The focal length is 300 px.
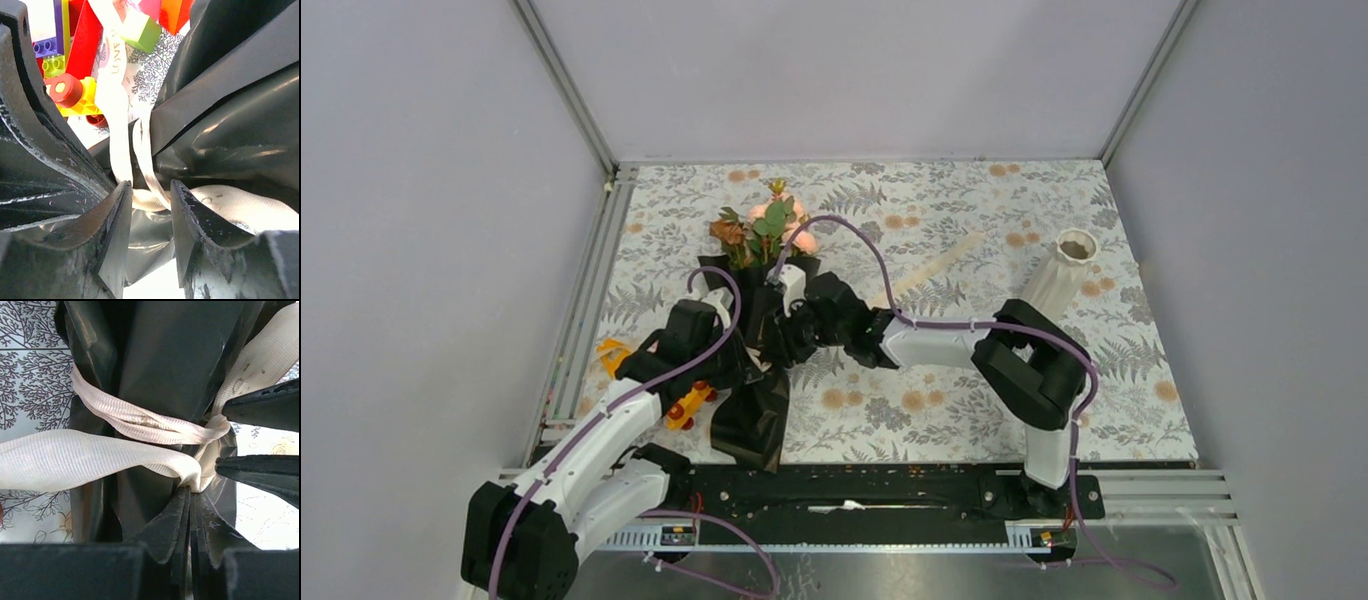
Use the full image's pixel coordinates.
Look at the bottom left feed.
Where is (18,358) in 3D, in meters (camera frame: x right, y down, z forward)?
(-0.066, -0.047, 0.164)

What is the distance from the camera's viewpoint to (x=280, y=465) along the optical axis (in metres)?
0.10

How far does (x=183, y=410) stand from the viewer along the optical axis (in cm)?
11.9

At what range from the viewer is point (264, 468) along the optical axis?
0.10 meters

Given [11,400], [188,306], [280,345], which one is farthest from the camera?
[11,400]

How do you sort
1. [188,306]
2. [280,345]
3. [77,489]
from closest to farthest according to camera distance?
[188,306] < [280,345] < [77,489]

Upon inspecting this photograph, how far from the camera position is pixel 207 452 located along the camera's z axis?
0.14 m

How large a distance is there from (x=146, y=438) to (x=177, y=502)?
28 mm

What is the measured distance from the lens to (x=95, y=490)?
5.39 inches

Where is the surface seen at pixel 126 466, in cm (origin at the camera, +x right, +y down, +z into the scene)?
(-0.8, 0.6, 11.5)

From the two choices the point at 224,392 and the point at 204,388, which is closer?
the point at 204,388

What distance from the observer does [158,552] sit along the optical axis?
0.07 metres

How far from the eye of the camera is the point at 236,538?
80 mm

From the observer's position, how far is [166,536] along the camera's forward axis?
8.5cm

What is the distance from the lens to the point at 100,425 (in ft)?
0.43

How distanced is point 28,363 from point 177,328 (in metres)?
0.09

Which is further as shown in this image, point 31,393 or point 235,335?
point 31,393

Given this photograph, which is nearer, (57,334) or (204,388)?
(204,388)

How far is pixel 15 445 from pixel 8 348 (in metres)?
0.07

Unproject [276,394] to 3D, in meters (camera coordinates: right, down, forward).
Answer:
(0.049, -0.022, 0.109)

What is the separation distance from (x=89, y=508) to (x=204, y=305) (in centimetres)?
9.8

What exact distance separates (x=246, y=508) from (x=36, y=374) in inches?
7.48
